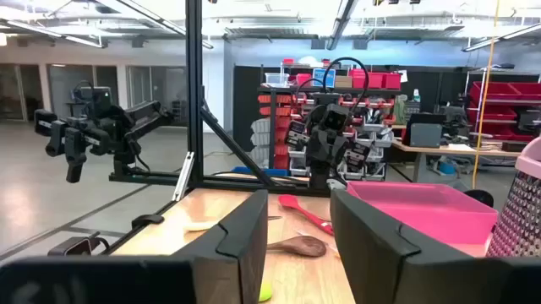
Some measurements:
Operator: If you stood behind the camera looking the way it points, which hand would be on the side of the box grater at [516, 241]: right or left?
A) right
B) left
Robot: A) right
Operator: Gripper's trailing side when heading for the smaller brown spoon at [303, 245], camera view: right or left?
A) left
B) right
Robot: A) left
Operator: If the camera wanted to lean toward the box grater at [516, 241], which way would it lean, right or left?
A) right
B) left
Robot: A) right
